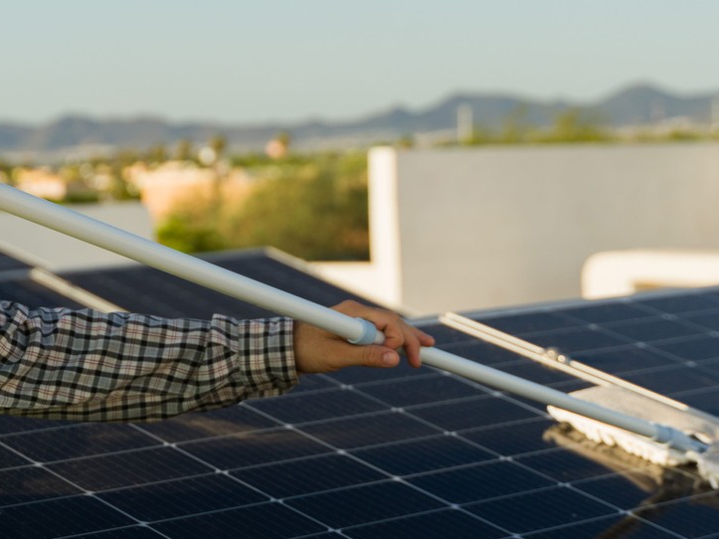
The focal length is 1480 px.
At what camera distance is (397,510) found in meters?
4.46

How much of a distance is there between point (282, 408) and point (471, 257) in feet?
82.1

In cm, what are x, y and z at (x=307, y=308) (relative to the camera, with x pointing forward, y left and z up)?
(353, 12, -9)

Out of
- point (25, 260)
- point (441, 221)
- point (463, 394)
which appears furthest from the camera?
point (441, 221)

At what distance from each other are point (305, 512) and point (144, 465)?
1.83ft

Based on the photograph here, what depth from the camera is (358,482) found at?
4658 mm

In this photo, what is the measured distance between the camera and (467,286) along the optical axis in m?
30.2

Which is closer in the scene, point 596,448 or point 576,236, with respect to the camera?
point 596,448

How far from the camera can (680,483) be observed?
495 centimetres

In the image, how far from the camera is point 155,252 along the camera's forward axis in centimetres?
324

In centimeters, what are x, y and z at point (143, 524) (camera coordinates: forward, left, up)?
(409, 60, -71)

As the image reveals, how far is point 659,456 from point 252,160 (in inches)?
1893

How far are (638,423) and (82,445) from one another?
71.5 inches

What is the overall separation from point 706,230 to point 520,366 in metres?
27.4

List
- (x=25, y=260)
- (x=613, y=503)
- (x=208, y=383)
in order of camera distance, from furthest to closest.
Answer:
(x=25, y=260) > (x=613, y=503) > (x=208, y=383)

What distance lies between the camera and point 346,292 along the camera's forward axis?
37.3 ft

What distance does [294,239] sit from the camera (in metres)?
46.1

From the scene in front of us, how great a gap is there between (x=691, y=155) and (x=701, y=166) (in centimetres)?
34

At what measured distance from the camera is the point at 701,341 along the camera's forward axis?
273 inches

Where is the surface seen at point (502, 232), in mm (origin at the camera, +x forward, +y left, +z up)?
(30442, -2892, 746)

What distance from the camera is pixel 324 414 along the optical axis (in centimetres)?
529

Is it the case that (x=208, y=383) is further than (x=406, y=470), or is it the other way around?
(x=406, y=470)

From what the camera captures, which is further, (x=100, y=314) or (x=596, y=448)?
(x=596, y=448)
